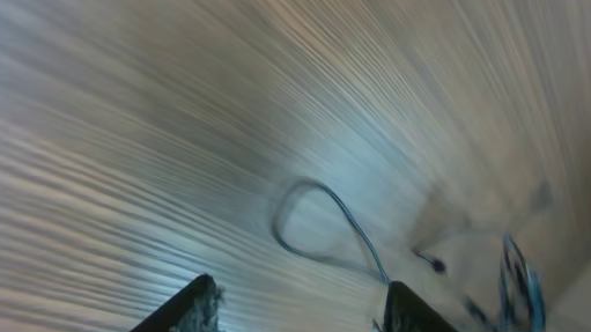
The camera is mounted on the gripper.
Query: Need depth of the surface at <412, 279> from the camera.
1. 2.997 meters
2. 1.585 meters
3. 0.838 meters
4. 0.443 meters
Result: 4.
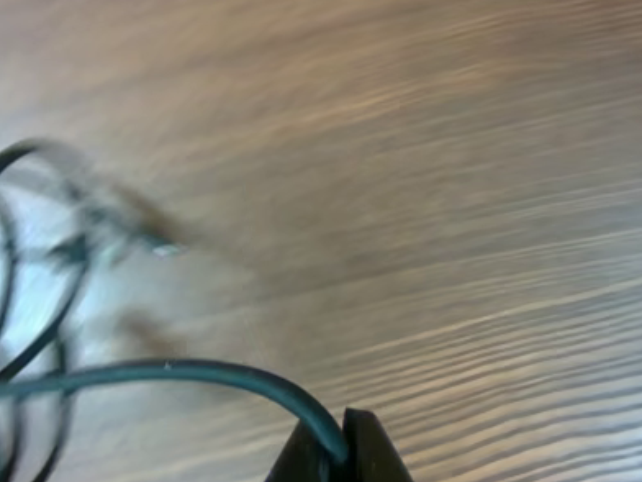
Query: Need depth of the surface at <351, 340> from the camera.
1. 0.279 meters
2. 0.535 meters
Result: 1.
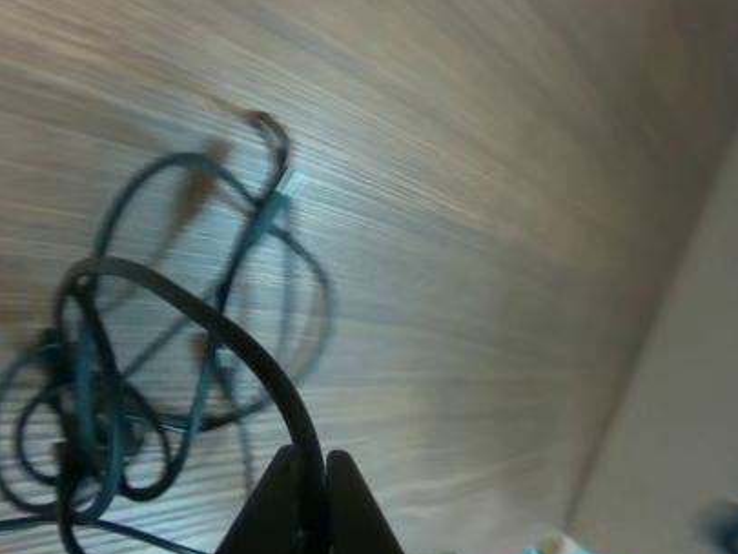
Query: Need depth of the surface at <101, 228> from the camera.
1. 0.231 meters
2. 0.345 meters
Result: 1.
